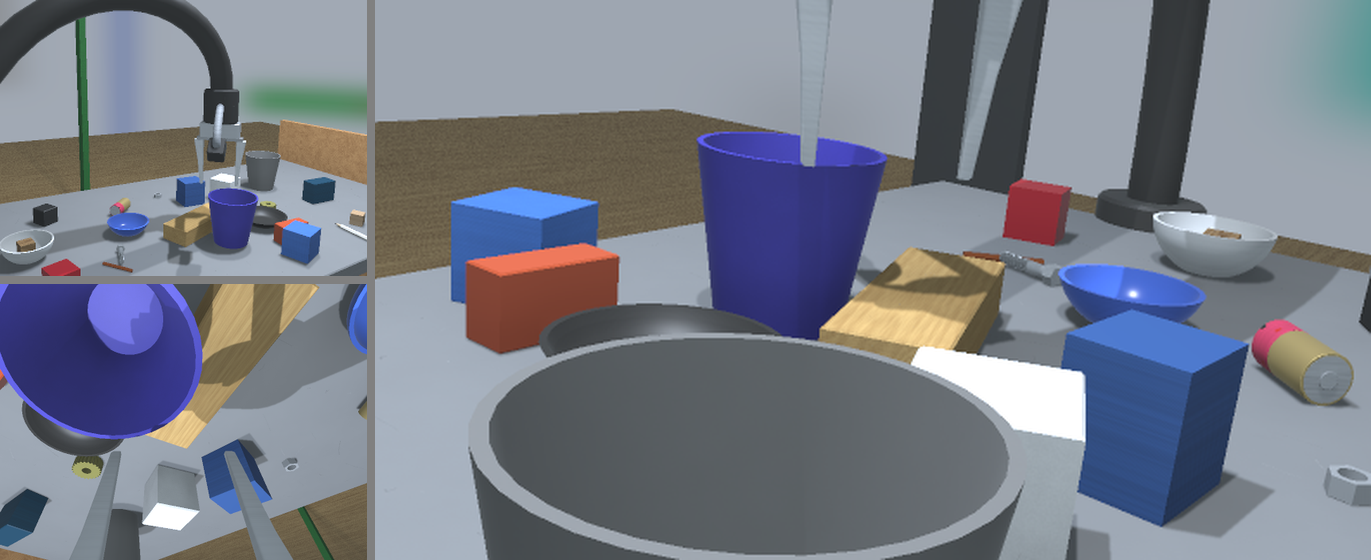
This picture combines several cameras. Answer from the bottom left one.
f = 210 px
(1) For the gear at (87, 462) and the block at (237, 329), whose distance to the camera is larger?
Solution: gear
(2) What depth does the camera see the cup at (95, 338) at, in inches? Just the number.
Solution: 6.0
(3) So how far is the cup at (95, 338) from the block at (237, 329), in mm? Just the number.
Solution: 108
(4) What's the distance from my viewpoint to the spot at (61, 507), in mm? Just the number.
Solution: 331
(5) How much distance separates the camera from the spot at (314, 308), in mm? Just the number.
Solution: 164
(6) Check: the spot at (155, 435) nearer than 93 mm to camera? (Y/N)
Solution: N
